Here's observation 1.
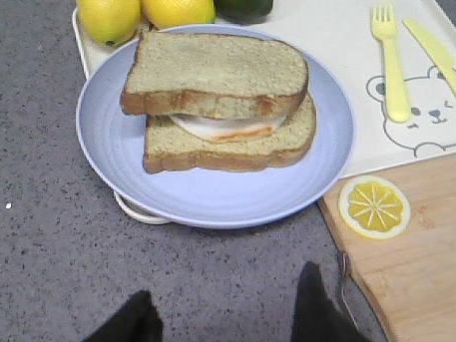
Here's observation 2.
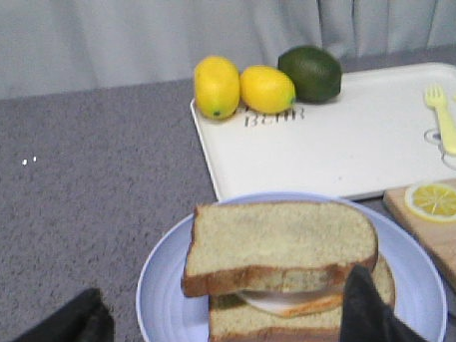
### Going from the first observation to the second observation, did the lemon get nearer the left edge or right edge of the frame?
Left edge.

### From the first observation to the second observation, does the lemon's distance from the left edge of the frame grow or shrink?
Shrink.

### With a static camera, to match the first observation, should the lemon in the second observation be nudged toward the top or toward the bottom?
Toward the bottom.

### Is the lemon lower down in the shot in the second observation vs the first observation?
No.

